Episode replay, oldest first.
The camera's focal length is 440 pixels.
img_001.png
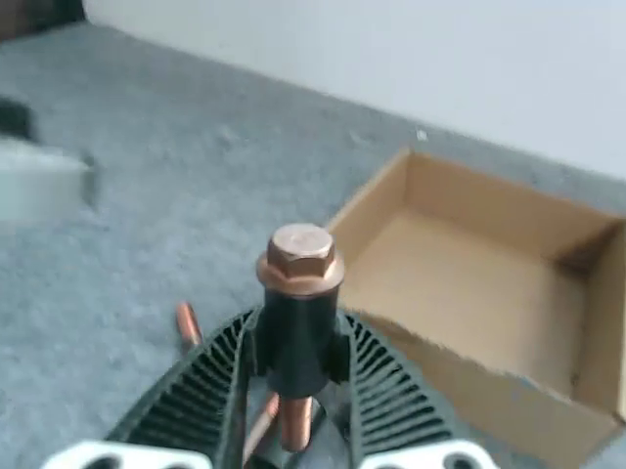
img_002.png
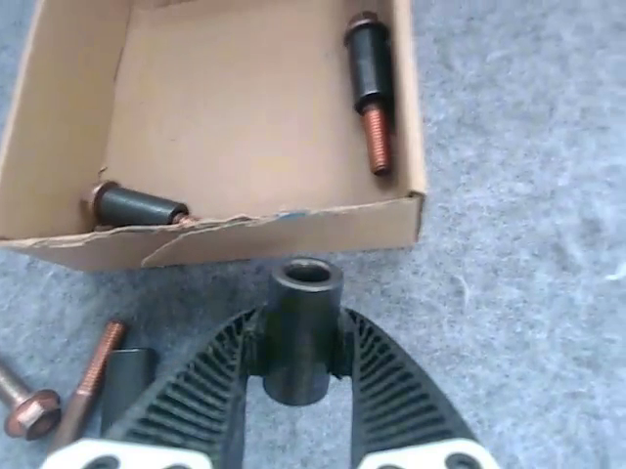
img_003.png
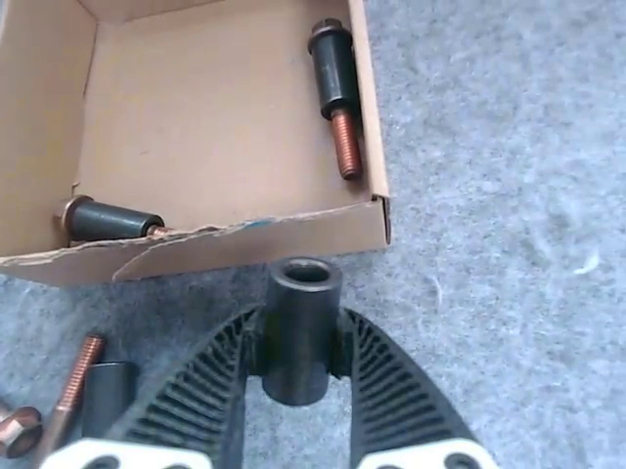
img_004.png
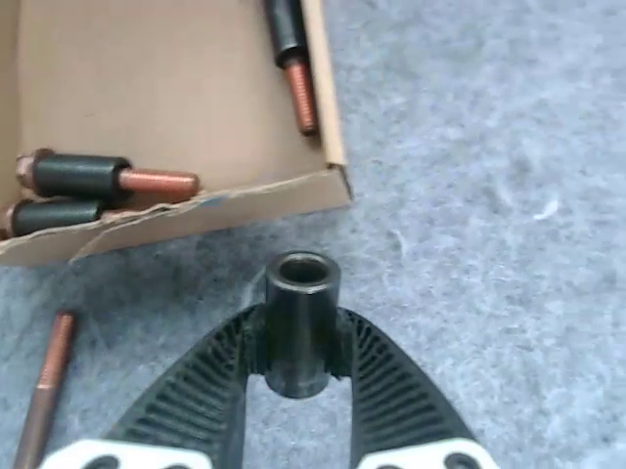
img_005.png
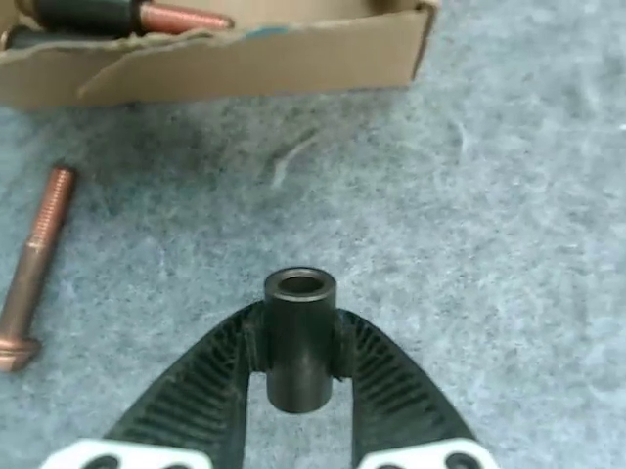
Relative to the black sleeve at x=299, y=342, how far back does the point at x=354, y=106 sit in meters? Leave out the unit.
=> 0.04
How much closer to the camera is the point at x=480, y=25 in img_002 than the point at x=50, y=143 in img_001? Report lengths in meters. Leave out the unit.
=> 0.19
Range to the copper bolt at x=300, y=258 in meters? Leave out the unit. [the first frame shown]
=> 0.09
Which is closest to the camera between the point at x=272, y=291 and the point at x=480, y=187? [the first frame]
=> point at x=272, y=291
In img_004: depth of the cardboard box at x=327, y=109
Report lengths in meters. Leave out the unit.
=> 0.13
